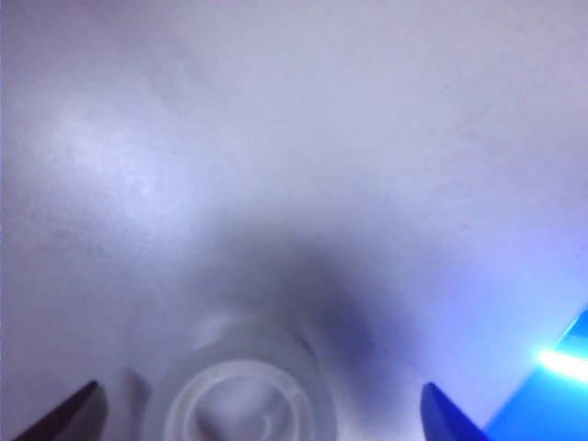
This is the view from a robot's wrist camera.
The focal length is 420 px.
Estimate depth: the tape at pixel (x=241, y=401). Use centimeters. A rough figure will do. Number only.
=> 12
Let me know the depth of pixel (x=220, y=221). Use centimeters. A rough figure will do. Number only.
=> 12
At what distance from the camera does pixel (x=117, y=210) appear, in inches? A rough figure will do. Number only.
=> 5
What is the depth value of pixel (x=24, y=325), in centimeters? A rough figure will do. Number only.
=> 11
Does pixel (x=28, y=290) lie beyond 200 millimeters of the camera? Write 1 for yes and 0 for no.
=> 0
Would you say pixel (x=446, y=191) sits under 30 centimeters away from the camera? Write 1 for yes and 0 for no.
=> 1
